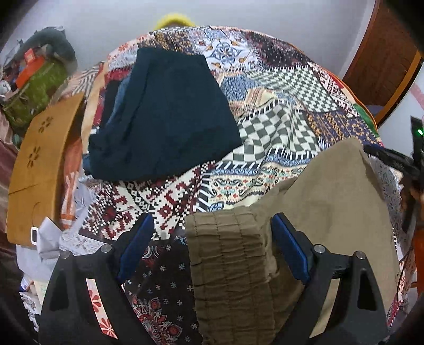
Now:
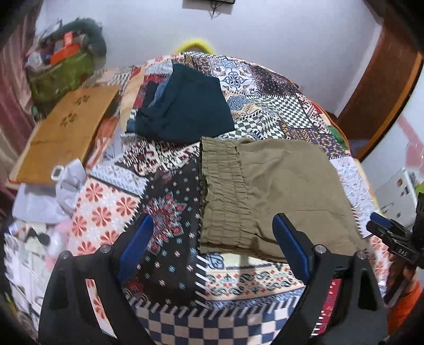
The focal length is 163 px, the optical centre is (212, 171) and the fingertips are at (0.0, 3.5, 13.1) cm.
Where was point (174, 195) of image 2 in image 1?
[162, 305]
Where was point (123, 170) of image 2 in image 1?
[91, 242]
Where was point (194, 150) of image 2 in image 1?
[180, 196]
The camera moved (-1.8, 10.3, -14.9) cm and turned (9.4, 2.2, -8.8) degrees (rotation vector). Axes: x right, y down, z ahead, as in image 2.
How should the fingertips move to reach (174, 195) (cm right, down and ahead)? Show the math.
In image 1: (162, 305)
Lens distortion: too large to triangulate
Depth by eye ≈ 24.0 cm
Right of the camera ≈ -5.8 cm
Down from the camera ≈ 3.8 cm
Offset = (right, down, depth) − fingertips = (-5.8, 3.8, 24.0) − (0.0, 3.5, 13.1) = (-5.8, 0.3, 10.9) cm
Is that point where the fingertips would close? no
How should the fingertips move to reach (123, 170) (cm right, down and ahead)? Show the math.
In image 1: (91, 242)
Lens distortion: too large to triangulate
Depth by eye ≈ 30.0 cm
Right of the camera ≈ -18.4 cm
Down from the camera ≈ 0.0 cm
Offset = (right, down, depth) − fingertips = (-18.4, 0.0, 30.0) − (0.0, 3.5, 13.1) = (-18.4, -3.5, 16.9) cm
Is that point where the fingertips would close? no
